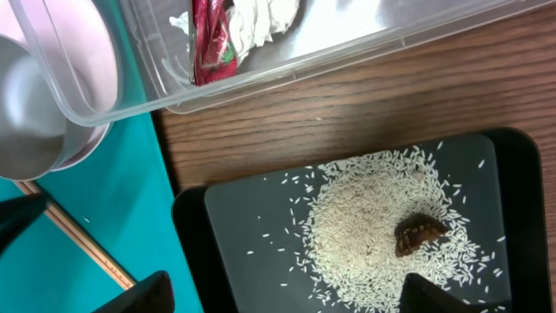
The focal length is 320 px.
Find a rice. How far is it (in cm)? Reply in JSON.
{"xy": [372, 193], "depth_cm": 26.8}
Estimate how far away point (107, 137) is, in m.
0.310
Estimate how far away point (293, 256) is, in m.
0.300
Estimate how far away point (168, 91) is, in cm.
28.2
